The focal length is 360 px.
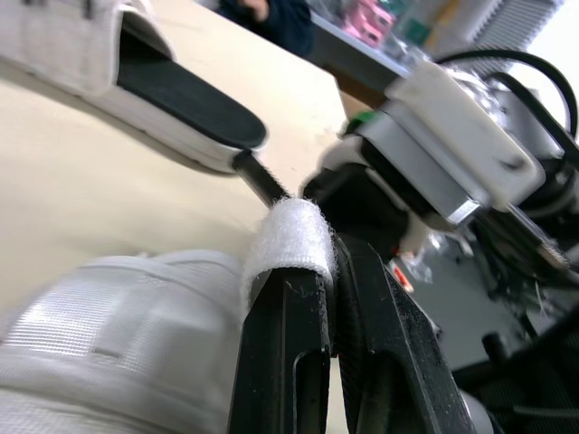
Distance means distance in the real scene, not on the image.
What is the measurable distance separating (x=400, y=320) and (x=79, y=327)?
0.101 meters

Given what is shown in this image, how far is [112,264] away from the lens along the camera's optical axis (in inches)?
5.64

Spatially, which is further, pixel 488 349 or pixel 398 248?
pixel 488 349

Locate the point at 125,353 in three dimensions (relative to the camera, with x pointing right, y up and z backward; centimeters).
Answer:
(-5.2, -4.2, -10.9)

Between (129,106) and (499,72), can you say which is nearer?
(499,72)

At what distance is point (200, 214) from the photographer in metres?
0.237

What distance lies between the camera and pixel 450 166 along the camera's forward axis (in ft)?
0.378

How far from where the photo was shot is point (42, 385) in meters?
0.096

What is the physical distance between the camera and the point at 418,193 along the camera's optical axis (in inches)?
4.88

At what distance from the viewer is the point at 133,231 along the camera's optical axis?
20.1 cm

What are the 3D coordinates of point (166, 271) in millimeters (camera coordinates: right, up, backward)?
(-51, -22, -142)

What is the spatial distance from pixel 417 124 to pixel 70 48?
0.233 m

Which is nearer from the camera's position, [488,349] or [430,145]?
[430,145]

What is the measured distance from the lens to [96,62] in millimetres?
234

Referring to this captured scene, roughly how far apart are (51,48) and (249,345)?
26.4 centimetres

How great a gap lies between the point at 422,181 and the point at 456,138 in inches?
0.66

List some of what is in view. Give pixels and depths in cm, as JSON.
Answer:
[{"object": "white strap", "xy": [289, 231], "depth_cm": 7.8}]

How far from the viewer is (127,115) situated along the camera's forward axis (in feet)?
0.830
